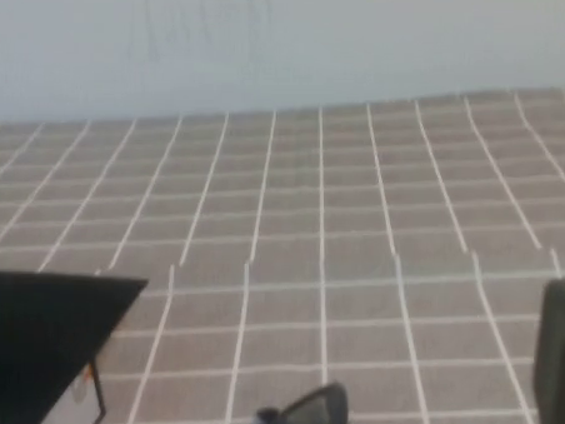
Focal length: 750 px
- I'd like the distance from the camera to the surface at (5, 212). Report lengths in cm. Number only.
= 60.8
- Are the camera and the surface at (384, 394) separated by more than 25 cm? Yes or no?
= Yes
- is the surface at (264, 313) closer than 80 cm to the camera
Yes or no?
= Yes
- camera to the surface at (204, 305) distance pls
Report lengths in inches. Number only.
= 18.4
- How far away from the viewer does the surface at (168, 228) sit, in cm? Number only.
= 56.6
